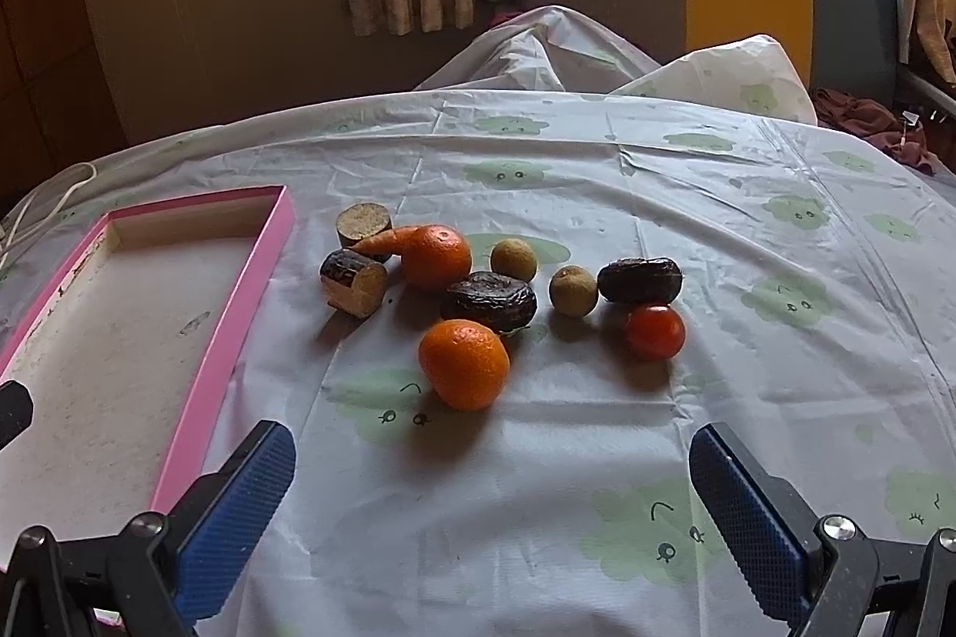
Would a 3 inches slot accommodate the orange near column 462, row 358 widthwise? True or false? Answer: true
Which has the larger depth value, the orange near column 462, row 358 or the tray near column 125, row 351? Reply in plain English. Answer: Of the orange near column 462, row 358 and the tray near column 125, row 351, the one sitting further away is the tray.
